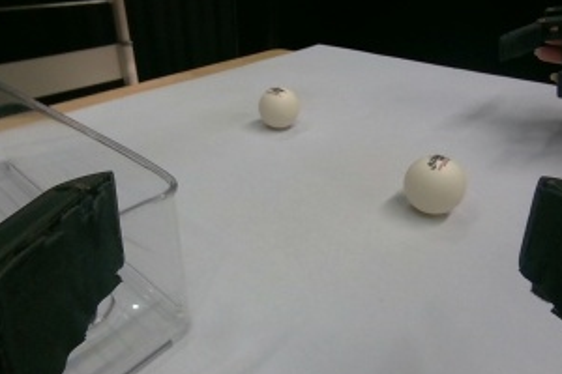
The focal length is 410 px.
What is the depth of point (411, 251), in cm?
24.7
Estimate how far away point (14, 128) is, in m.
0.292
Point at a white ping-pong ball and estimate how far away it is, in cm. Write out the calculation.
Pixel: (435, 180)
Endpoints: (414, 162), (456, 205)
Size in the image = sqrt((456 - 414)^2 + (205 - 162)^2) = 60 px
Physical size: about 3.8 cm
Depth = focal length * physical size / size in the image = 410 * 3.8 / 60 = 26.0 cm
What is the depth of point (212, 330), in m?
0.195
